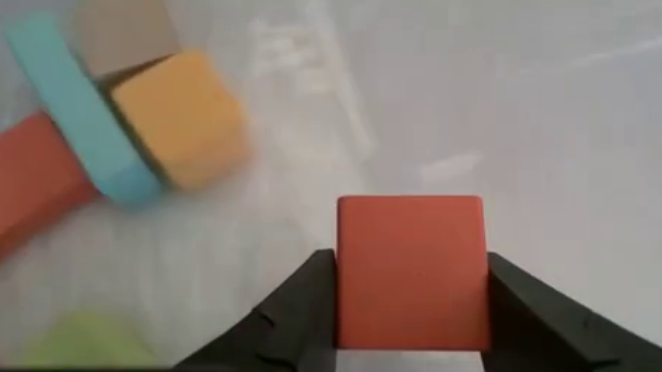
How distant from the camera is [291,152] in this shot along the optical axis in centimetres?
18.1

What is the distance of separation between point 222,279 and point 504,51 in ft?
0.49

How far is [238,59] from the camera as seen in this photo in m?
0.19

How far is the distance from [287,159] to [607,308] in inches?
5.23

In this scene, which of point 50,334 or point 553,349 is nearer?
point 553,349

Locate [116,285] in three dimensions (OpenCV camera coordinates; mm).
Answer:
(-72, 34, 162)

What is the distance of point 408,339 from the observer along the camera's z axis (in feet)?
0.28

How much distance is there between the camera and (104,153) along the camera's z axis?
0.478 feet

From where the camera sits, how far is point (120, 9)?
15.9 cm

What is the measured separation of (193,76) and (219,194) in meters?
0.04

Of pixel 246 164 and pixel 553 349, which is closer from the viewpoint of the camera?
pixel 553 349

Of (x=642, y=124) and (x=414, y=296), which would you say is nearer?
(x=414, y=296)

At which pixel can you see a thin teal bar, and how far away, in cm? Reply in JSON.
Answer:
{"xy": [79, 111], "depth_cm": 15.0}

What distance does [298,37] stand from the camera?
19.6 cm

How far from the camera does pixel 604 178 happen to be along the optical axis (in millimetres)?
187

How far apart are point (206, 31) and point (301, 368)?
16.4 centimetres

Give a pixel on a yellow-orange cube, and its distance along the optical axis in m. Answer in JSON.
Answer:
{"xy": [181, 115], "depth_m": 0.147}

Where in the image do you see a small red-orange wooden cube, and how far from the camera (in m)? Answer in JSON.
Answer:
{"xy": [409, 272], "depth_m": 0.090}

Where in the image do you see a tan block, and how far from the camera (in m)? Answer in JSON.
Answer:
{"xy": [126, 25], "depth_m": 0.157}

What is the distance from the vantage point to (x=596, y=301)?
6.75 inches

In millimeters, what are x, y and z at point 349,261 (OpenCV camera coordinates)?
(4, 15, 92)
